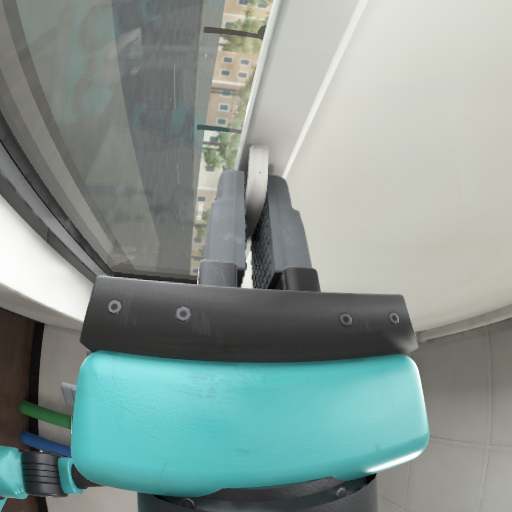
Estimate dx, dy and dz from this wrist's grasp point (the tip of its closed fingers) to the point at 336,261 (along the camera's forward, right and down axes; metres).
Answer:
(0.118, 0.081, 0.031)

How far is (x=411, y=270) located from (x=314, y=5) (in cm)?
28.7

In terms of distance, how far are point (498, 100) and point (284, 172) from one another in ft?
0.373

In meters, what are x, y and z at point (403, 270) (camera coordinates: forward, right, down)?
(0.270, 0.167, 0.016)

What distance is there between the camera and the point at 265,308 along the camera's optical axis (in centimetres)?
6.7

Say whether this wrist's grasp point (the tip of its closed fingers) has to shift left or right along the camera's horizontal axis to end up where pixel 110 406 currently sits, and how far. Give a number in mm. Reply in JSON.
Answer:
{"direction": "left", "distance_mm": 27}

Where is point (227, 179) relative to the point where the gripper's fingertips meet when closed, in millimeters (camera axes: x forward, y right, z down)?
(-23, -8, -5)

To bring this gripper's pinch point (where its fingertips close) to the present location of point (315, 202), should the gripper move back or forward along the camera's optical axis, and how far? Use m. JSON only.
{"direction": "forward", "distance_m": 0.030}

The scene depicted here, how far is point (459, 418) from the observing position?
36.68 inches

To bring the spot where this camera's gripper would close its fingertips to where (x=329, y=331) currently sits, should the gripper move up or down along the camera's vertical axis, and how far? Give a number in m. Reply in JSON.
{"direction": "down", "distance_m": 0.046}

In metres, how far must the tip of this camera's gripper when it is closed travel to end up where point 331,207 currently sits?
0.063

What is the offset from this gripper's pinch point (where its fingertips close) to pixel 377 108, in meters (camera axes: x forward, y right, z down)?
(-0.037, 0.055, -0.035)

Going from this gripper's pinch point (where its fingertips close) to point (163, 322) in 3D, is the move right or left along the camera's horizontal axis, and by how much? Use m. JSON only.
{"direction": "left", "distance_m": 0.018}

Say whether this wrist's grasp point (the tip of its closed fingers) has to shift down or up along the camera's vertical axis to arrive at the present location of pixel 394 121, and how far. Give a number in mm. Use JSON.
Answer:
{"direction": "up", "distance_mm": 33}

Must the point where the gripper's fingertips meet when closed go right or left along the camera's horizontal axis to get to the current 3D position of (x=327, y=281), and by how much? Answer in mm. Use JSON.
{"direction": "right", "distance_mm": 88}

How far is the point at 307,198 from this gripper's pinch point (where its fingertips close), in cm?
4.5

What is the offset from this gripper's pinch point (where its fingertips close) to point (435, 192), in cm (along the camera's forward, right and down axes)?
(1.0, 11.8, -1.4)

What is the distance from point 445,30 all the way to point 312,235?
16.2cm

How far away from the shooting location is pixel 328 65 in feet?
0.227

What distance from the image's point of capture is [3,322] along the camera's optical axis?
3.922 feet
